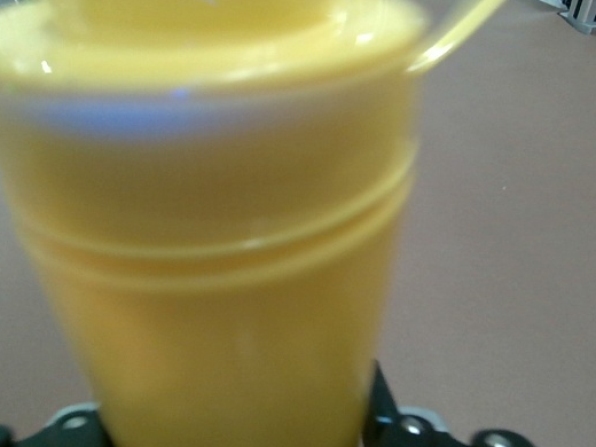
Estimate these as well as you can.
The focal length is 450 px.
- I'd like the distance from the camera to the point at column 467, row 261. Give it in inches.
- roughly 9.9 inches
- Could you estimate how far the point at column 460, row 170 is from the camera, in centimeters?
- roughly 32.5 centimeters
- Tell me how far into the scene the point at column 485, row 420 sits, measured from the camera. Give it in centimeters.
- roughly 17.9 centimeters
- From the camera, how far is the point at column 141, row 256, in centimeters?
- roughly 12.3 centimeters
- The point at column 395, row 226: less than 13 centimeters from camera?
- no
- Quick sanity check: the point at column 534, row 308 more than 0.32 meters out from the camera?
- no
